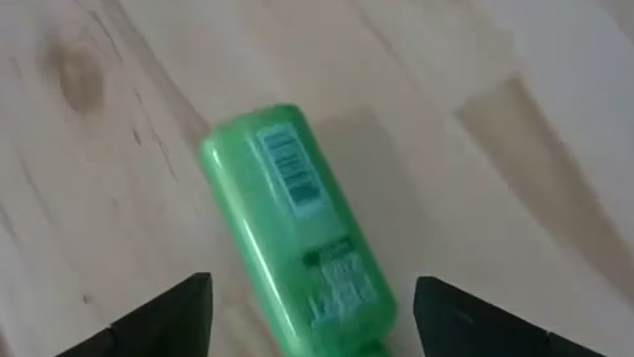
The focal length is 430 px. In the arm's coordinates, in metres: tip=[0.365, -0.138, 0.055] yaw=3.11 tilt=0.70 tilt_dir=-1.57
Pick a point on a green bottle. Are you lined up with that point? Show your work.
Green bottle: at (299, 238)
Spot straight below the gripper: (315, 310)
Gap right in the picture ≈ -0.005 m
Gap up in the picture ≈ 0.020 m
Picture right, in the arm's axes = (cos(yaw), sin(yaw)) = (cos(3.11), sin(3.11)) = (-1.000, 0.032)
Picture up, in the arm's axes = (-sin(yaw), cos(yaw)) = (-0.032, -1.000)
Move = gap right * picture right + gap up * picture up = -0.005 * (-1.000, 0.032) + 0.020 * (-0.032, -1.000) = (0.004, -0.020) m
Target = tip + move = (0.365, -0.138) + (0.004, -0.020) = (0.369, -0.158) m
Length of the move = sqrt(0.004^2 + (-0.020)^2) = 0.02040 m
Lined up (within 0.02 m)? 0.02040 >= 0.02, so no
